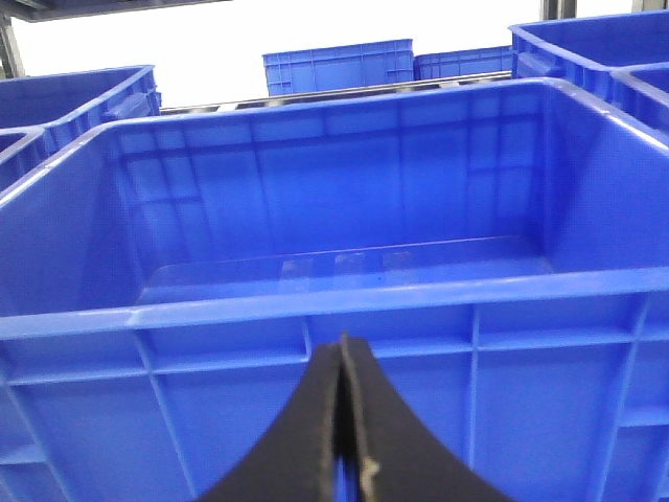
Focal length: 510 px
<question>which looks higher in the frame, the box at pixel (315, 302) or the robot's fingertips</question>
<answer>The box at pixel (315, 302)</answer>
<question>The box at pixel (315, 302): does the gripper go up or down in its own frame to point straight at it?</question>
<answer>Down</answer>
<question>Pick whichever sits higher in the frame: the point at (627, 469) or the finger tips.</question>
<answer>The finger tips</answer>
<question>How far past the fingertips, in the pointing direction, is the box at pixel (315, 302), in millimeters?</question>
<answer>Approx. 79 mm</answer>
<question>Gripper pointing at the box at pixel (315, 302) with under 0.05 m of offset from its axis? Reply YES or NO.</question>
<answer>YES</answer>
